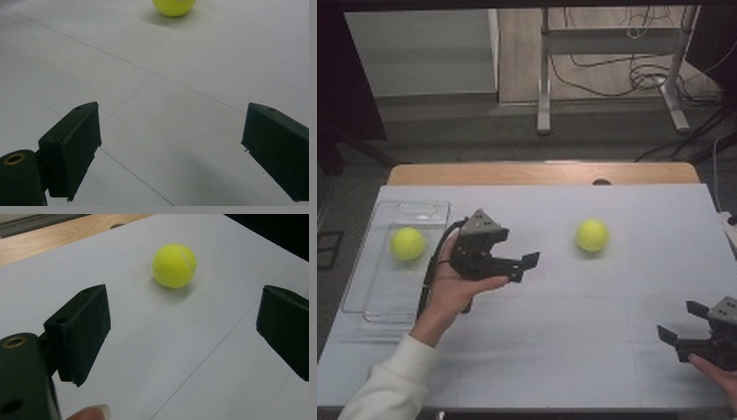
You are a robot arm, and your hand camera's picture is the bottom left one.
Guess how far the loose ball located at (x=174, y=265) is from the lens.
Approx. 26.8 cm.
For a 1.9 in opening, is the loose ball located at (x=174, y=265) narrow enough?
No.
